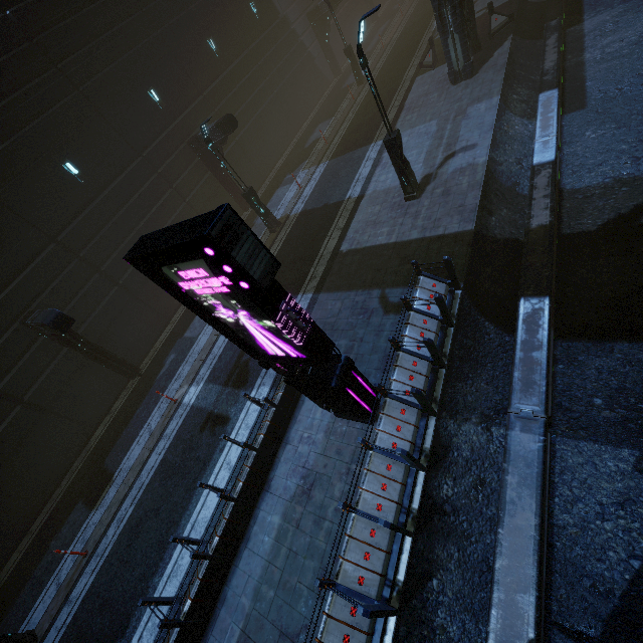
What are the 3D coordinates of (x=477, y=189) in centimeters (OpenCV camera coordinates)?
(526, -445, 1082)

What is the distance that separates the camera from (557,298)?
844 cm

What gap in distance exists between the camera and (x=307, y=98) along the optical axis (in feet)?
86.8

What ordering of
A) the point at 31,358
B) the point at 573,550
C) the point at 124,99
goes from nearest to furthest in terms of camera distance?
the point at 573,550 → the point at 31,358 → the point at 124,99

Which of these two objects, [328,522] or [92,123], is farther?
[92,123]

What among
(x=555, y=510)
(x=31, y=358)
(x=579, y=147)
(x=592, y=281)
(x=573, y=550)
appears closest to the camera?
(x=573, y=550)

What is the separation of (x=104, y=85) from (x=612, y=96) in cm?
2088

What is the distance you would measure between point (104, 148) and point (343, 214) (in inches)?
454

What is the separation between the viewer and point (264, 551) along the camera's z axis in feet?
24.4

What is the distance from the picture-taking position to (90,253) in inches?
565

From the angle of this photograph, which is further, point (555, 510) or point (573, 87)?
point (573, 87)

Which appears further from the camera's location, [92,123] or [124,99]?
[124,99]

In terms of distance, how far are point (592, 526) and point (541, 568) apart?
1372mm

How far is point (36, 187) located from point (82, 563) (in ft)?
45.9

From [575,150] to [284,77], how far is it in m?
21.6

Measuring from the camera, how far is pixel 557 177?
10.5 m

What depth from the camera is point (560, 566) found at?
5.69 metres

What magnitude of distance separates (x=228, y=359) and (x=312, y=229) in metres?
7.07

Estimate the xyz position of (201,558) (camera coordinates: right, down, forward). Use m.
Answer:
(-2.62, 5.17, 7.02)

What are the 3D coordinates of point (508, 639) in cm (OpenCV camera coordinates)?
(293, 497, 502)

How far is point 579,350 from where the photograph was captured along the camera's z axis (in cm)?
749

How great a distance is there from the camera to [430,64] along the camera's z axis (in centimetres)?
1884

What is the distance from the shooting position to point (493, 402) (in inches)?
301
